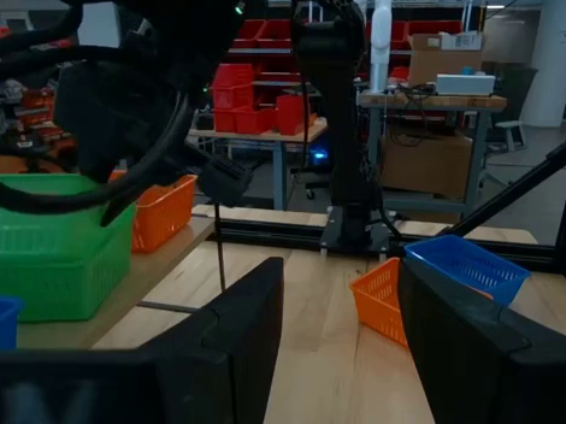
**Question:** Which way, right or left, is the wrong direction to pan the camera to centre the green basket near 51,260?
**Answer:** Right

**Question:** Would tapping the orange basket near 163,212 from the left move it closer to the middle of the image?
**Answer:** Yes

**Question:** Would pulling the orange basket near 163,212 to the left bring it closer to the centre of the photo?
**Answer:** No

